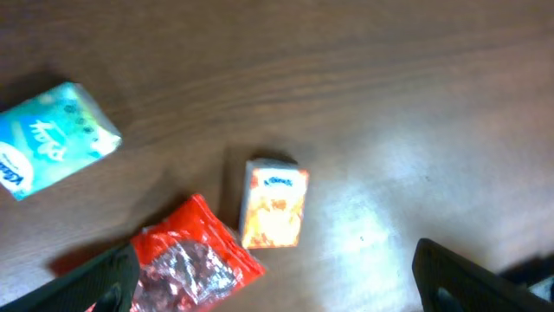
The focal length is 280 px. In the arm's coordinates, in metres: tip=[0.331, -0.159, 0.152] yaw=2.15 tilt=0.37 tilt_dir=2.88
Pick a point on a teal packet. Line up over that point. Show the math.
Teal packet: at (58, 133)
Going straight down, the gripper lands at: (226, 156)
Offset right in the picture ≈ -0.113 m
Offset up in the picture ≈ 0.028 m
Picture right, in the arm's axes = (cos(yaw), sin(yaw)) = (cos(2.15), sin(2.15)) = (-0.547, 0.837)
Picture up, in the arm's axes = (-sin(yaw), cos(yaw)) = (-0.837, -0.547)
Move = offset right × picture right + offset up × picture up = -0.113 × (-0.547, 0.837) + 0.028 × (-0.837, -0.547) = (0.038, -0.110) m
Goal = tip + move = (0.331, -0.159) + (0.038, -0.110) = (0.369, -0.269) m
Length of the move = √(0.038² + (-0.110)²) = 0.116 m
Lined up before moving (within 0.02 m)? 0.116 ≥ 0.02, so no
